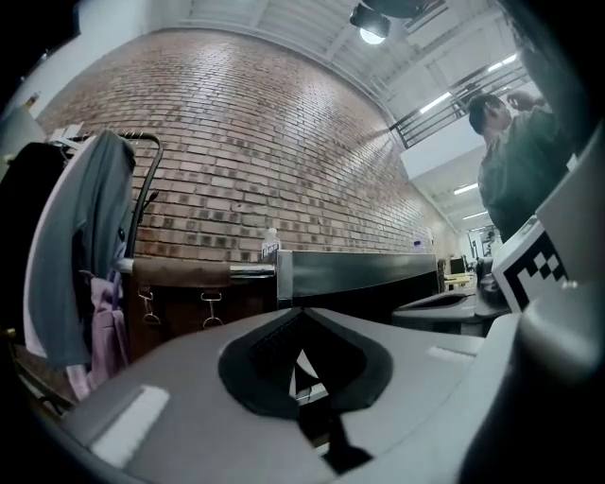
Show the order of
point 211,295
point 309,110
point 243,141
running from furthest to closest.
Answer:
point 309,110, point 243,141, point 211,295

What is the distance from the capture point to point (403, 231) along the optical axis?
149.5cm

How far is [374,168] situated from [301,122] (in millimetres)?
978

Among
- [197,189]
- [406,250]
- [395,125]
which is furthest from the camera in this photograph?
[395,125]

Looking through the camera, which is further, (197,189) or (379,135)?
(379,135)

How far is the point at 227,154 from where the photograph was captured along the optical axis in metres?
0.670

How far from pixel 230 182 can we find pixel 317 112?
4.229 feet

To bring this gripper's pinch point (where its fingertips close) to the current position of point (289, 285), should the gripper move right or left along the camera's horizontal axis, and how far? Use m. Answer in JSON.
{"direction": "left", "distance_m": 0.029}

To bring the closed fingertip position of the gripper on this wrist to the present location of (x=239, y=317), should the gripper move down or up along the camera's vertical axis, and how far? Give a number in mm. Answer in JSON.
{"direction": "down", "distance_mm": 75}

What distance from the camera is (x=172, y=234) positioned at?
48.8 centimetres

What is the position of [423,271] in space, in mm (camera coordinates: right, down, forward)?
(465, 123, 444)

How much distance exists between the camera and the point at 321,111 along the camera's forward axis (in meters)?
1.247

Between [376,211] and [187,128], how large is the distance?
158.9 cm

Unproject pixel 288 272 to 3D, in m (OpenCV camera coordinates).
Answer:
(-0.022, 0.053, 0.224)

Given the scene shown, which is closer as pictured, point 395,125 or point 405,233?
point 405,233

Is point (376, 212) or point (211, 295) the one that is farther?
point (376, 212)

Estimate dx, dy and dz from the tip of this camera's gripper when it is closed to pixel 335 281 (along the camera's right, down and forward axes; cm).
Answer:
(5.2, 2.4, 14.7)

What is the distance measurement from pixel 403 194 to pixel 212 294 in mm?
2367

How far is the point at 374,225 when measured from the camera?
118.8 cm

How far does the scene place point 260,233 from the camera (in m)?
0.686

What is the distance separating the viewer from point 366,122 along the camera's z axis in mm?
1819

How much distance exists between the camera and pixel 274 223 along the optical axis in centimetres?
73.4

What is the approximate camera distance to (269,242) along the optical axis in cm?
47.8

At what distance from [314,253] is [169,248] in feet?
2.052

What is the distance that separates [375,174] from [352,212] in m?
0.789

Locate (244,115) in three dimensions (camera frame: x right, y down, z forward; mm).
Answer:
(-407, -866, 767)

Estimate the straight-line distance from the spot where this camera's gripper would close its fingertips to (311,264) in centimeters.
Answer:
13.4
